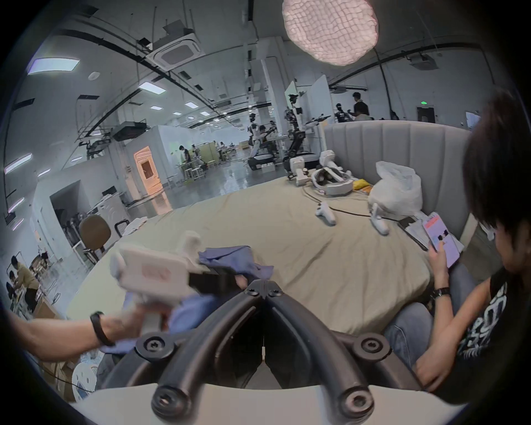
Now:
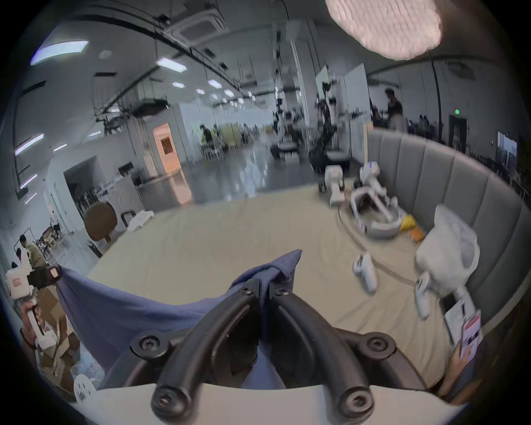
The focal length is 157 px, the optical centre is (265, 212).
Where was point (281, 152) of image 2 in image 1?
[258, 163]
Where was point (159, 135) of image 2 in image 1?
[140, 159]
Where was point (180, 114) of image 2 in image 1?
[159, 136]
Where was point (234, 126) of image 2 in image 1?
[211, 145]
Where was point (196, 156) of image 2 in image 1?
[177, 176]
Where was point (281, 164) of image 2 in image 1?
[258, 174]
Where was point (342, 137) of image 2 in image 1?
[313, 143]
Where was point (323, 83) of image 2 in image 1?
[290, 95]
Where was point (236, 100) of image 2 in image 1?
[211, 120]
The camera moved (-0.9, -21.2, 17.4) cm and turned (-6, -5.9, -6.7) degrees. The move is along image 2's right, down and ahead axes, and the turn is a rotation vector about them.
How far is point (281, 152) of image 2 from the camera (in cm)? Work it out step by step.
In image 1: (258, 163)
Lens distortion: small
With the camera's turn undone = (258, 163) rotated by (6, 5.9, 6.7) degrees = (281, 145)
Shift in y = 145 - 152 = -7 px, too small to triangulate
Depth ≈ 370.1 cm
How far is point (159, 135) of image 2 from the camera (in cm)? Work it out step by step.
In image 1: (140, 159)
Lens distortion: too large to triangulate
Depth ≈ 568.9 cm
